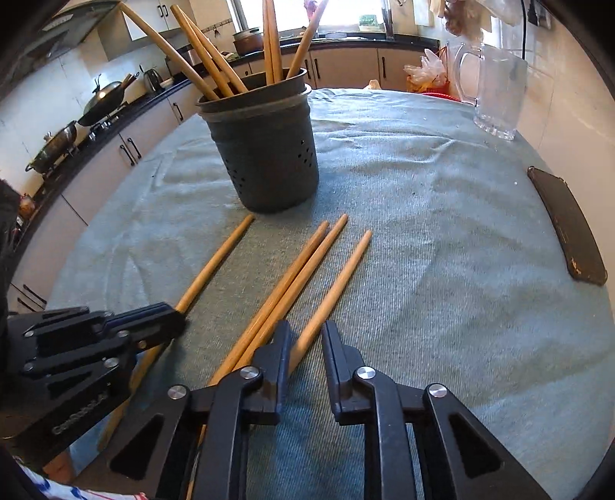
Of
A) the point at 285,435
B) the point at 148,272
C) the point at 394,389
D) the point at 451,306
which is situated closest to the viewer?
the point at 394,389

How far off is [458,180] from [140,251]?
0.320m

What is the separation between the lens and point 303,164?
0.540 ft

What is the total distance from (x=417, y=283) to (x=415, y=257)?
0.020 meters

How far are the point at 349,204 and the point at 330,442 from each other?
0.543 feet

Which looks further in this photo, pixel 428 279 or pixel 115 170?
pixel 115 170

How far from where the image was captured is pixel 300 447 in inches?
3.75

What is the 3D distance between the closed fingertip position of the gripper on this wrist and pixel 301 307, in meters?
0.016

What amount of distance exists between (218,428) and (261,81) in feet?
0.728

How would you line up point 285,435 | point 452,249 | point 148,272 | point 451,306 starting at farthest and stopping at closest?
point 148,272
point 452,249
point 451,306
point 285,435

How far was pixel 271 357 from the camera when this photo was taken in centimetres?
9.1

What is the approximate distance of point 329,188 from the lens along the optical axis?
19.5 cm

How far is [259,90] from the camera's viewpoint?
0.347 feet

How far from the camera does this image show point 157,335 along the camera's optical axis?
11.7 cm

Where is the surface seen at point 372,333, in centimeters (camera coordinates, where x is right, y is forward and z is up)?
(3.8, 12.4, -3.8)

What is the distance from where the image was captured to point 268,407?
6.6 cm

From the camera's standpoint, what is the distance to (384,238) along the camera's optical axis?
15.8 centimetres

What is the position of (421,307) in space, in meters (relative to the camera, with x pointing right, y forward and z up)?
(0.070, 0.126, -0.024)

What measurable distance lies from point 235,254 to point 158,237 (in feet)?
0.322

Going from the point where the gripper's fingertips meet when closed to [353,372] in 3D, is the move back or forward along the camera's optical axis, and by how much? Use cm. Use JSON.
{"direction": "back", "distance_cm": 4.7}

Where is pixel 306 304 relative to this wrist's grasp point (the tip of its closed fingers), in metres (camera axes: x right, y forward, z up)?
(0.001, 0.012, 0.013)

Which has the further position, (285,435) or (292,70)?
(292,70)

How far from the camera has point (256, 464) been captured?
0.298 feet

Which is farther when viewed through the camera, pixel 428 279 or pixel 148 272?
pixel 148 272

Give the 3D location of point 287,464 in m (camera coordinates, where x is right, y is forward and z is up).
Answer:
(-0.008, 0.090, -0.103)

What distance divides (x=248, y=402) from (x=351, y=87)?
146.1 cm

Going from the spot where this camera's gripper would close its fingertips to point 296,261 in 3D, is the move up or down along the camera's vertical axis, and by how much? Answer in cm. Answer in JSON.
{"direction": "up", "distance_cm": 3.9}
